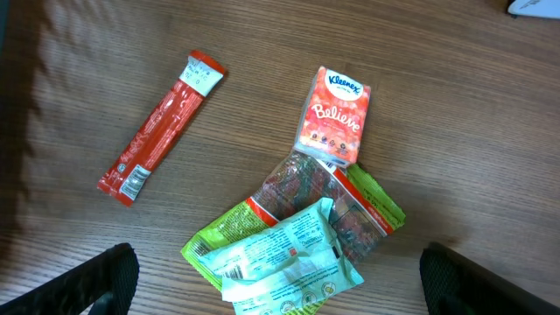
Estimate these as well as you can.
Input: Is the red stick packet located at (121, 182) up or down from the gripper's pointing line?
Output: down
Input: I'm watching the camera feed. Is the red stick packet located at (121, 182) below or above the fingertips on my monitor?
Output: above
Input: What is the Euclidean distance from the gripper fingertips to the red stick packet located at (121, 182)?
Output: around 21.1 cm
